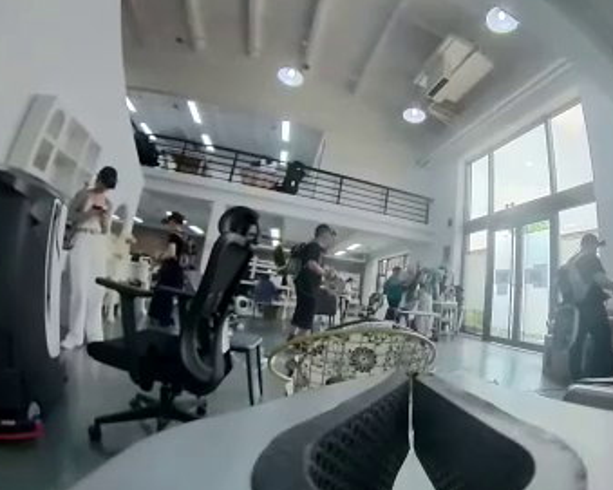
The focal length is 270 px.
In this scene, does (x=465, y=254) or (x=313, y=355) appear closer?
(x=313, y=355)

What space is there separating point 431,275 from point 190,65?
22.137 ft

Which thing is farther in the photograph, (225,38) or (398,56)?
(225,38)

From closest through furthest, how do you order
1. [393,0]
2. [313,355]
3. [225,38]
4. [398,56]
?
[313,355], [393,0], [398,56], [225,38]

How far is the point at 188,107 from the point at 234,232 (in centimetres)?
592.4

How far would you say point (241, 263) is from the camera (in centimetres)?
144.9

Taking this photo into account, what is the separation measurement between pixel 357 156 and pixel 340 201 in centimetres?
116.9

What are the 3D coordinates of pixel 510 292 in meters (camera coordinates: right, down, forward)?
(3.507, 0.882, 3.842)

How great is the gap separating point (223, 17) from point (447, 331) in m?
7.889

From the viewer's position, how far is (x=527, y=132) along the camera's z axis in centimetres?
381.8

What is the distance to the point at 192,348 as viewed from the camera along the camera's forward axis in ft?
3.619

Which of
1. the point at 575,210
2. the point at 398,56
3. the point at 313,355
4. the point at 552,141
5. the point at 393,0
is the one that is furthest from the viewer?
the point at 398,56

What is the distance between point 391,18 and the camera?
3.946 meters

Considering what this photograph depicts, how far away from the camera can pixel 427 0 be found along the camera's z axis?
10.921ft

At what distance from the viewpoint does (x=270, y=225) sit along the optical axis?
20.215 feet

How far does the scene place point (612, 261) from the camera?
1.882 m

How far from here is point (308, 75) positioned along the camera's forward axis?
585.9 centimetres

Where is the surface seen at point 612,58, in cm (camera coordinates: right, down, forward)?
(175.7, -123.2, 77.3)

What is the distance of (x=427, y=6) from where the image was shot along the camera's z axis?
342.7cm

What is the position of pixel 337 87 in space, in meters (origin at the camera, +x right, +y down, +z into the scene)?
(0.526, -3.680, 5.950)

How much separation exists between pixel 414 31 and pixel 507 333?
5.908 m

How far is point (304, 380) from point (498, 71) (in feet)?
19.580
